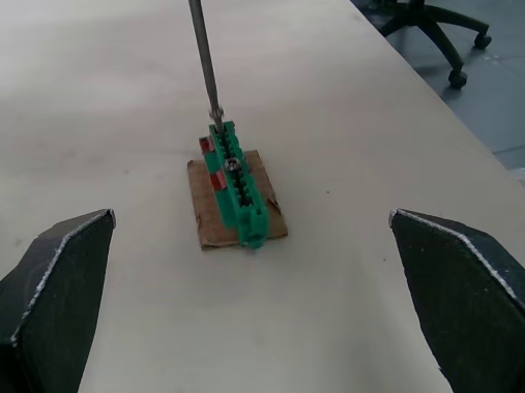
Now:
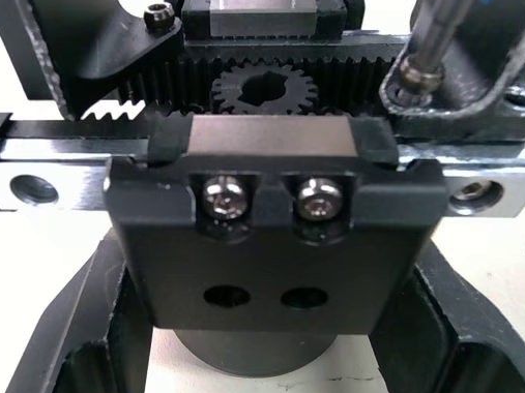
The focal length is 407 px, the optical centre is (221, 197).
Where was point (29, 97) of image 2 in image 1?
out of view
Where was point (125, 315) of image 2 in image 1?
on the gripper
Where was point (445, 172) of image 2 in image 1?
out of view
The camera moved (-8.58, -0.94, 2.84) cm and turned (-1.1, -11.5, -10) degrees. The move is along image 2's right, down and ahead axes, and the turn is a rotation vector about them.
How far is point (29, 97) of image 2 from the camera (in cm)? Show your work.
In image 1: out of view, so can't triangulate
Estimated depth ≈ 6.1 cm
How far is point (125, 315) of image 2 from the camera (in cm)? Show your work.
In image 1: it moves with the camera, so can't triangulate
Estimated depth ≈ 6.4 cm
